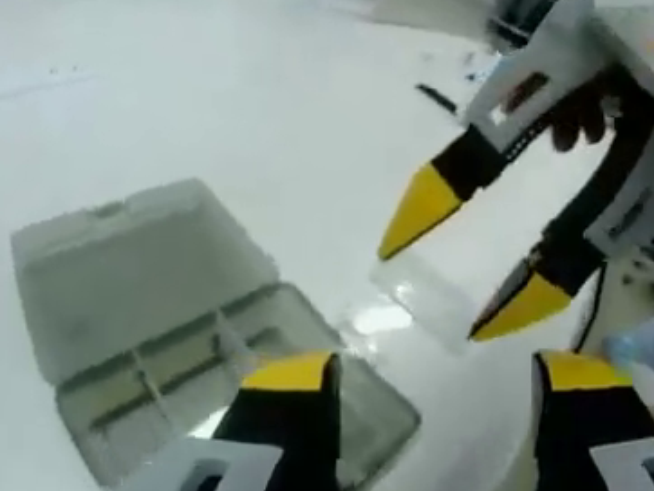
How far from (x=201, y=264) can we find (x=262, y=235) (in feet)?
0.215

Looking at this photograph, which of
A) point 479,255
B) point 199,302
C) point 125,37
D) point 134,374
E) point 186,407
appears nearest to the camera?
point 134,374

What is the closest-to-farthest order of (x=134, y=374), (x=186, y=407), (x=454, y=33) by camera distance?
(x=134, y=374)
(x=186, y=407)
(x=454, y=33)

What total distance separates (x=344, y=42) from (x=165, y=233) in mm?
640

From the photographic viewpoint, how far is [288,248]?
1.044 ft

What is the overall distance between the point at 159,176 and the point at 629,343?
1.342m

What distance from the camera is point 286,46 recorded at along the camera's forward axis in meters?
0.621

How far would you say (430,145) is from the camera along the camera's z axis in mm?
525

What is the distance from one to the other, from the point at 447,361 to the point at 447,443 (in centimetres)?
7.0

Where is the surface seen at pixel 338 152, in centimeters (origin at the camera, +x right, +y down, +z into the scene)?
(1.2, -10.7, 43.8)

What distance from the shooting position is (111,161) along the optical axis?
313 millimetres

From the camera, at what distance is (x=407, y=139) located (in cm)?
51.3

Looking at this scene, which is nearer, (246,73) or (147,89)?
(147,89)

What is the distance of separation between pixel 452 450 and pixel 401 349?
0.087m

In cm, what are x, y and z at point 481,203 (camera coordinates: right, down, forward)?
(19.5, -5.3, 45.7)

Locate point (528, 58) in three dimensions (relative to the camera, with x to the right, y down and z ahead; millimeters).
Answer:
(69, -67, 111)

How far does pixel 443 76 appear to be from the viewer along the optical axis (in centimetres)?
80.0

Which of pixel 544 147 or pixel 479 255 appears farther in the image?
pixel 544 147

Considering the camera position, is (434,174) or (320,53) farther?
(320,53)

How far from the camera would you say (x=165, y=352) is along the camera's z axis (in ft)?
0.640

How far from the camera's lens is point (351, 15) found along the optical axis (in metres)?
0.959

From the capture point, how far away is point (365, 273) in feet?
1.060

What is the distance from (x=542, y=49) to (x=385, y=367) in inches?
8.95
